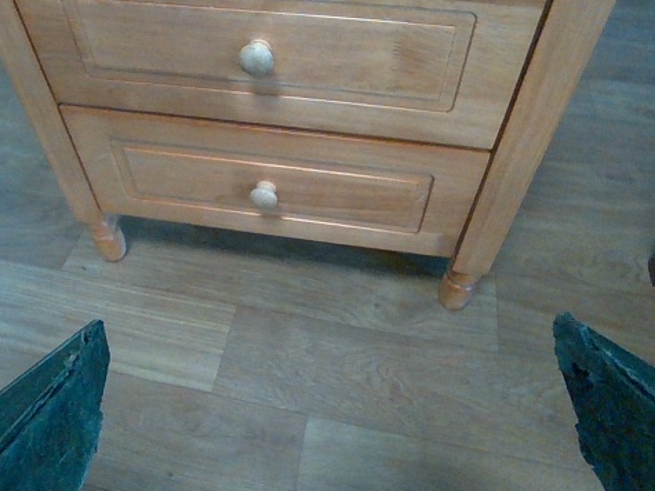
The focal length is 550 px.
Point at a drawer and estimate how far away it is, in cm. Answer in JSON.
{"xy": [390, 195], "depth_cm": 52.3}
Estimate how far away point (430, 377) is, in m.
0.593
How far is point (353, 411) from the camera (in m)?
0.570
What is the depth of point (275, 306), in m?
0.655
